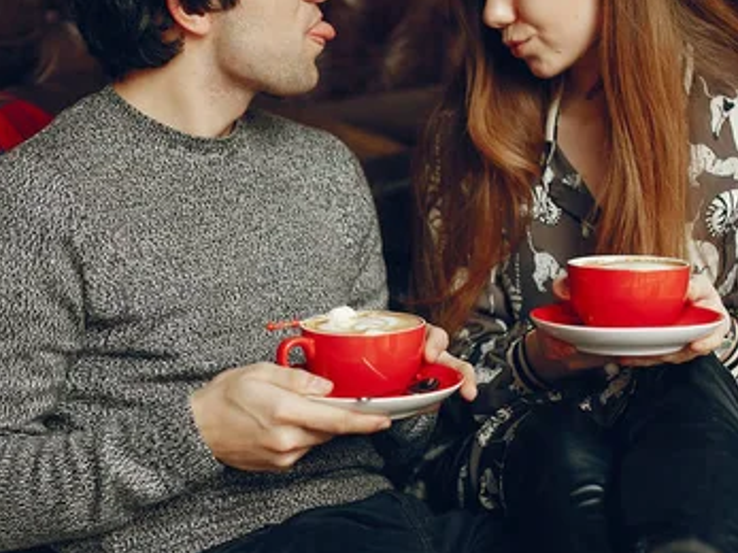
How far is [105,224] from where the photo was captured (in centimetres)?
175

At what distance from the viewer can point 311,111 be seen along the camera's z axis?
323 cm

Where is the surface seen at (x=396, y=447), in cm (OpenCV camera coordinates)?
(4, 23, 203)

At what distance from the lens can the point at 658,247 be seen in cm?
196

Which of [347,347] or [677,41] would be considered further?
[677,41]

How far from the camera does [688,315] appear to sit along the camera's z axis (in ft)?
5.51

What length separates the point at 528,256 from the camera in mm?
2117

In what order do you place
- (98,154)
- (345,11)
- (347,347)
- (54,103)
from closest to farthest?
1. (347,347)
2. (98,154)
3. (54,103)
4. (345,11)

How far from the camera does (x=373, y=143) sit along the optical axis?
9.48 ft

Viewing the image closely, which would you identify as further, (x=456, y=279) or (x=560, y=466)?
(x=456, y=279)

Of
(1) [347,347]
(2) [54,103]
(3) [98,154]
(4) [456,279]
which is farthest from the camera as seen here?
(2) [54,103]

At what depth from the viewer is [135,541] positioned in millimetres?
1750

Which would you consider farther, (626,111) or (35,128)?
(35,128)

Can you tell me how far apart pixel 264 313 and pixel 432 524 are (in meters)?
0.34

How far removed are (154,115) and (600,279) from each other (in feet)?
2.02

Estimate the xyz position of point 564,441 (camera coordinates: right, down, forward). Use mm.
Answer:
(221, 186, 1738)

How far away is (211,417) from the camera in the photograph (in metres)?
1.61

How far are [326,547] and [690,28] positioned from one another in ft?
2.87

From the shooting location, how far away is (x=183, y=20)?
1882 millimetres

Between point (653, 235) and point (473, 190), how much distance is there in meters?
0.28

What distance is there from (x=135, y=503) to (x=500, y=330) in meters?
0.67

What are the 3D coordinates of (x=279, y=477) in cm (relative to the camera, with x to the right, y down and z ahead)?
(-11, 24, 183)

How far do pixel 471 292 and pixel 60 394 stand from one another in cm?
63
